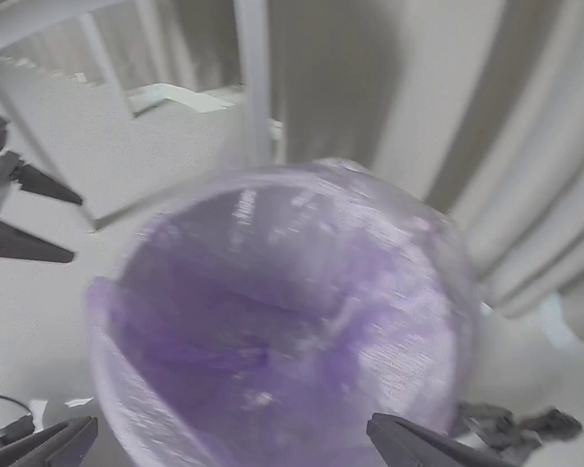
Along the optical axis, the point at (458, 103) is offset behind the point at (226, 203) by 60 mm.
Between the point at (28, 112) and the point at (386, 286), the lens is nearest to the point at (386, 286).
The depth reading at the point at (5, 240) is 151 mm.
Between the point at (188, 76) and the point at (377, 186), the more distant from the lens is the point at (188, 76).
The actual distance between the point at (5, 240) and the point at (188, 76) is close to 674 mm.
